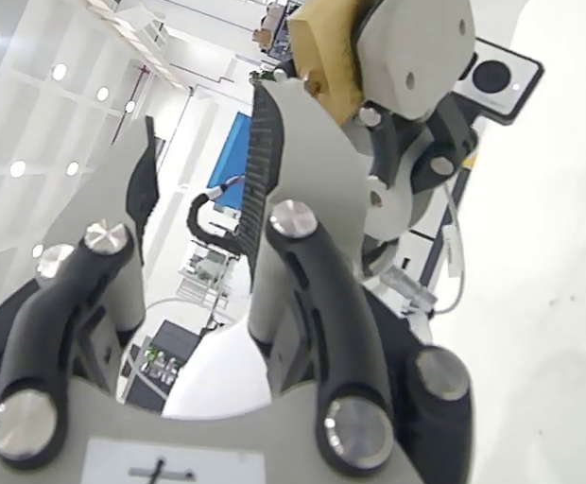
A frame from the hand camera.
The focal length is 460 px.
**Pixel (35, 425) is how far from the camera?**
Maybe 2.7 inches.

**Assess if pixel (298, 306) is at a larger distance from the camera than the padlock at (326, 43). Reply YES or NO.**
NO

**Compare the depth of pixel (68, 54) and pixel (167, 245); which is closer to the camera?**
Pixel (68, 54).

